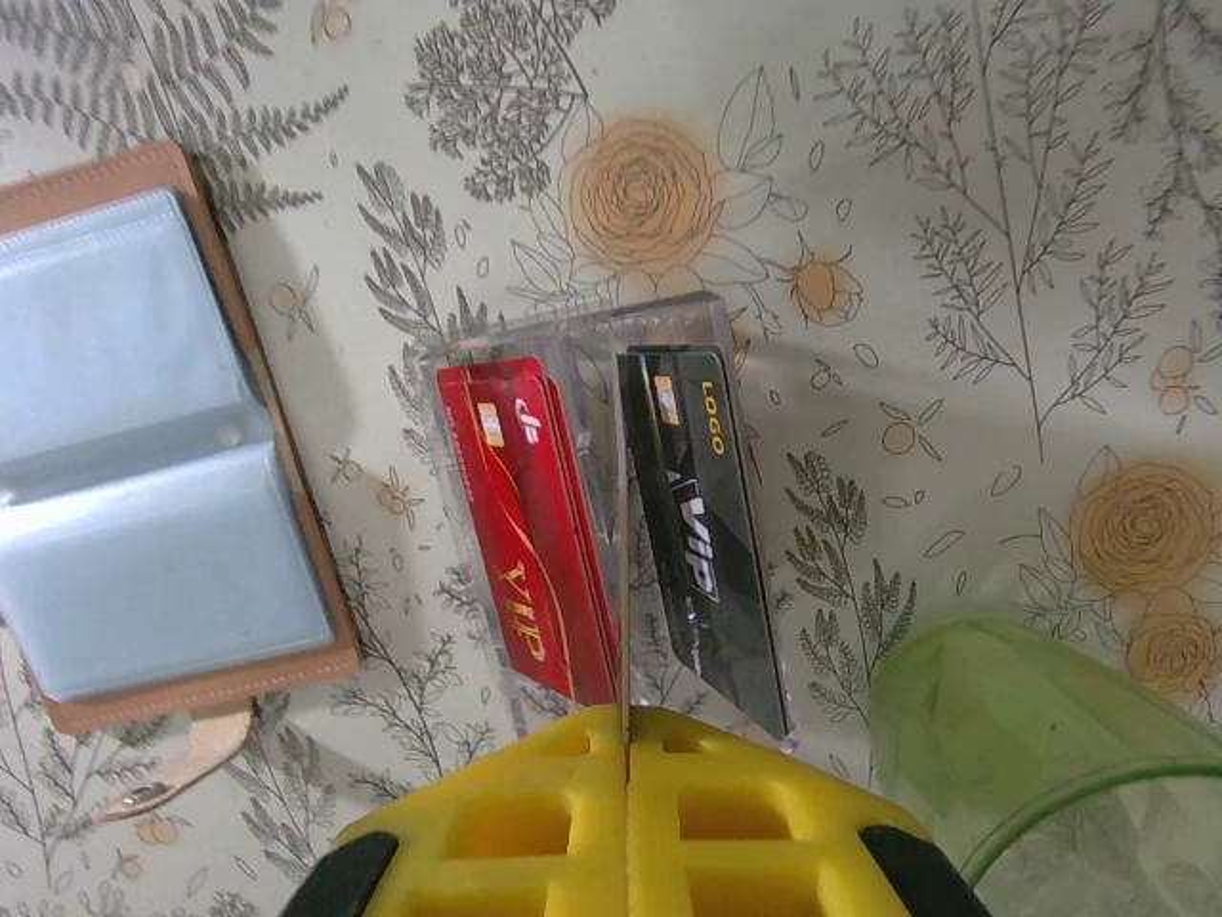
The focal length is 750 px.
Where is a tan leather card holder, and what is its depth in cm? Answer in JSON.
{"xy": [136, 480], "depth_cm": 21.1}
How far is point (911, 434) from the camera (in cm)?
21.1
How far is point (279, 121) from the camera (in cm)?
19.9
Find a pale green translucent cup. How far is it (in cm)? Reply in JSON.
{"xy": [995, 707], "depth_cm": 16.6}
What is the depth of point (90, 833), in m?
0.251
